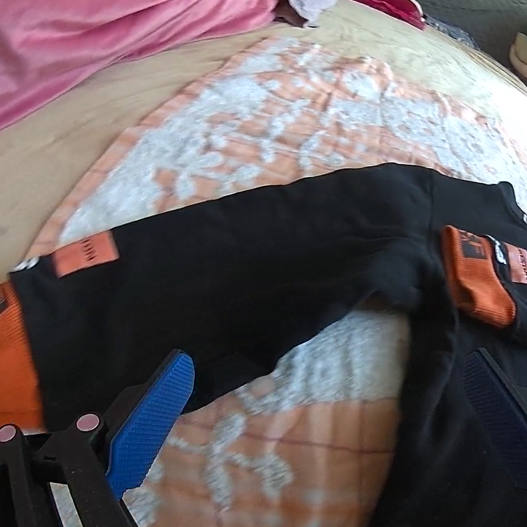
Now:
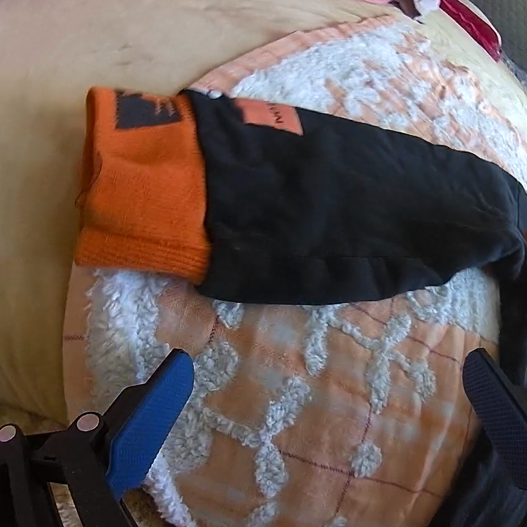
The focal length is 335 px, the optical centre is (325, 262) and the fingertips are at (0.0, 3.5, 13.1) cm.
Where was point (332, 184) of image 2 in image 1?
[135, 308]
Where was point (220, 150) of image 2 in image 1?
[39, 319]
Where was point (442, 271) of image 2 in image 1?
[267, 357]
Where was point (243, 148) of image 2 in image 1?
[57, 306]
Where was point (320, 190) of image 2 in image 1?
[124, 319]
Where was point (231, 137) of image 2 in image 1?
[47, 300]
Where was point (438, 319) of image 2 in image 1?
[279, 408]
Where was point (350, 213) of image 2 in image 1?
[151, 333]
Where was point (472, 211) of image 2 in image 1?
[340, 247]
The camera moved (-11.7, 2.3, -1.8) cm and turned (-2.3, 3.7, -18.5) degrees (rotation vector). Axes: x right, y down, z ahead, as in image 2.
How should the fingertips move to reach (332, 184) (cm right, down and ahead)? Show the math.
Same point in image 1: (135, 308)
Lens distortion: too large to triangulate
Estimated depth ≈ 17.1 cm
Right of the camera = (x − centre x) × depth ÷ focal length = (332 − 325) × 17.1 ÷ 335 = 0.4 cm
Down from the camera = (y − centre y) × depth ÷ focal length = (184 − 262) × 17.1 ÷ 335 = -4.0 cm
Offset = (right, down, depth) − fingertips = (0.4, -4.0, 17.1) − (0.0, 3.5, 13.1) = (0.4, -7.5, 4.0) cm
Between the fingers? no
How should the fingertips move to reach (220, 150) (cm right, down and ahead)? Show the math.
Same point in image 1: (39, 319)
Lens distortion: too large to triangulate
Estimated depth ≈ 13.6 cm
Right of the camera ≈ -4.6 cm
Down from the camera ≈ -4.9 cm
Offset = (right, down, depth) − fingertips = (-4.6, -4.9, 13.6) − (0.0, 3.5, 13.1) = (-4.6, -8.4, 0.5) cm
Between the fingers? no
